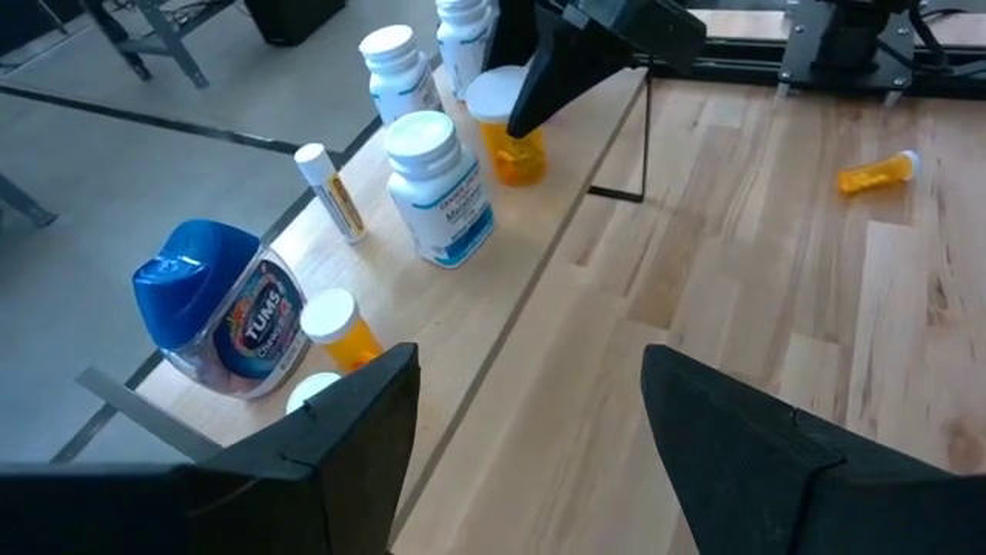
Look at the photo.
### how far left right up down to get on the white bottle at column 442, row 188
Left 40 millimeters / up 9 millimeters

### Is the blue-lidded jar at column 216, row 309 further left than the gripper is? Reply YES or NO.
YES

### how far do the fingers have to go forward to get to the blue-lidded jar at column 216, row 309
118 millimeters

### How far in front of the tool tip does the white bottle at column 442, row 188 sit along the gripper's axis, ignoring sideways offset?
182 millimeters

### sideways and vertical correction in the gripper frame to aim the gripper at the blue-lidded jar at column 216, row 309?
Left 142 millimeters / down 37 millimeters

